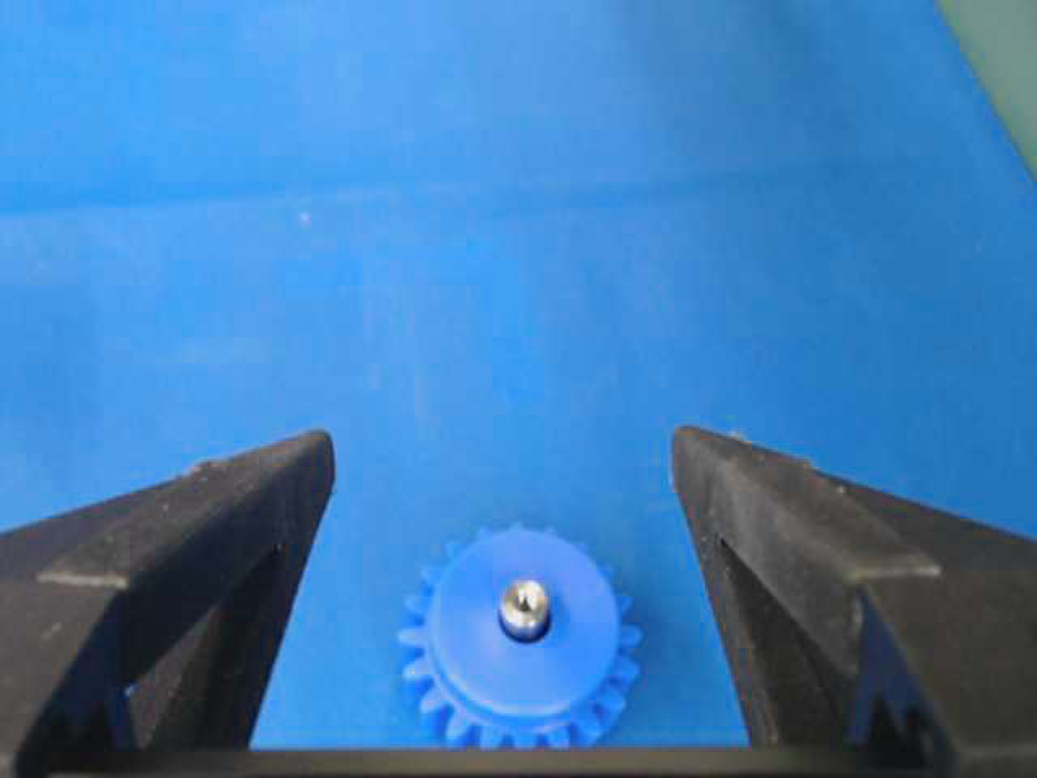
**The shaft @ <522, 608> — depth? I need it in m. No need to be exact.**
0.26

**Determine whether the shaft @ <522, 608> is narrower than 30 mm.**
yes

